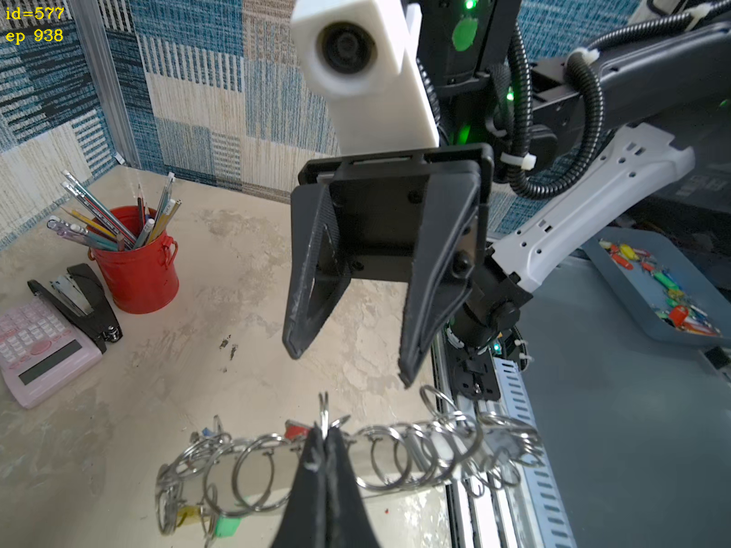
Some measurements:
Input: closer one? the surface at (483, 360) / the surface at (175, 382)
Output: The surface at (175, 382), it seems.
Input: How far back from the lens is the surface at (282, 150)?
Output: Depth: 26 inches.
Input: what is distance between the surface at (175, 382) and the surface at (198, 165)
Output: Around 21 inches, point to point.
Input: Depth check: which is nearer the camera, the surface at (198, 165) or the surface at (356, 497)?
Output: The surface at (356, 497) sits closer.
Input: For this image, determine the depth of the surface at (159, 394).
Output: I'd say 14 inches.
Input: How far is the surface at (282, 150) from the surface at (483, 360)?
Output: About 22 inches.
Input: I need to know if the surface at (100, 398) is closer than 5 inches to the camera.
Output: no
